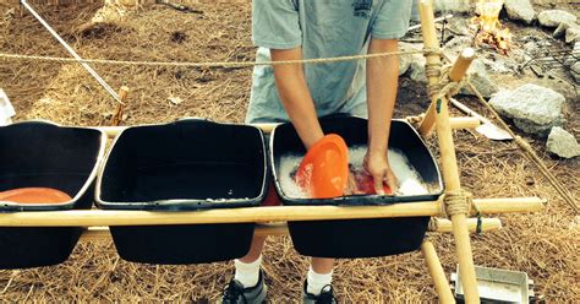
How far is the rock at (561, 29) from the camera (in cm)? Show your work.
Endpoints: (567, 21), (555, 37)
Real span ≈ 15.9 cm
Span in pixels = √((567 − 555)² + (37 − 21)²) = 20 px
Focal length ≈ 550 px
Depth = focal length × real span / span in pixels = 550 × 15.9 / 20 = 437.2 cm
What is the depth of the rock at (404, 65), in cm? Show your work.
Endpoints: (404, 55), (402, 74)
Real span ≈ 13.2 cm
Span in pixels = √((404 − 402)² + (74 − 55)²) = 19 px
Depth = focal length × real span / span in pixels = 550 × 13.2 / 19 = 382.1 cm
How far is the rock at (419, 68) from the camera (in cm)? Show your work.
Endpoints: (419, 54), (418, 82)
Real span ≈ 18.3 cm
Span in pixels = √((419 − 418)² + (82 − 54)²) = 28 px
Depth = focal length × real span / span in pixels = 550 × 18.3 / 28 = 359.5 cm
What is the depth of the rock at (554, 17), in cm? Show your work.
Endpoints: (537, 19), (576, 17)
Real span ≈ 32.7 cm
Span in pixels = √((576 − 537)² + (19 − 17)²) = 39 px
Depth = focal length × real span / span in pixels = 550 × 32.7 / 39 = 461.2 cm
